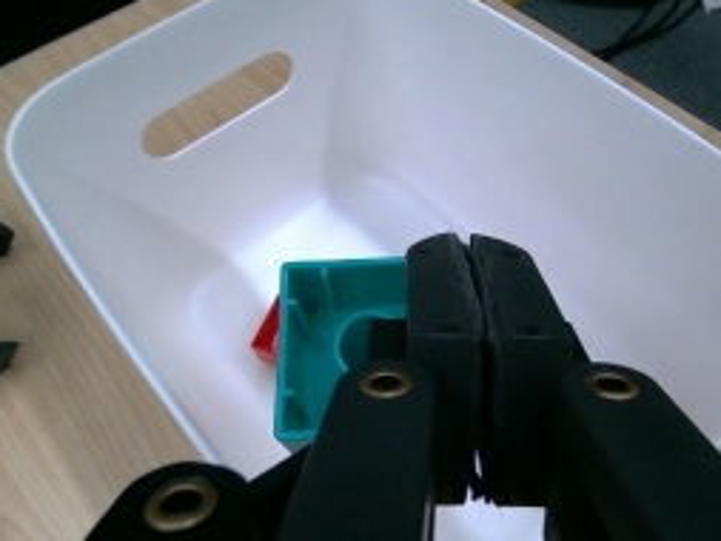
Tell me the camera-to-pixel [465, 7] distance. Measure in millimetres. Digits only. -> 253
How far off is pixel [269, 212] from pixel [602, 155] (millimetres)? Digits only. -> 196
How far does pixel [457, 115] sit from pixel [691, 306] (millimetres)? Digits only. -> 139
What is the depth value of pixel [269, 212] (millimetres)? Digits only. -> 367
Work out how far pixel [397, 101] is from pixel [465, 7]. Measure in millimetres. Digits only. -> 84
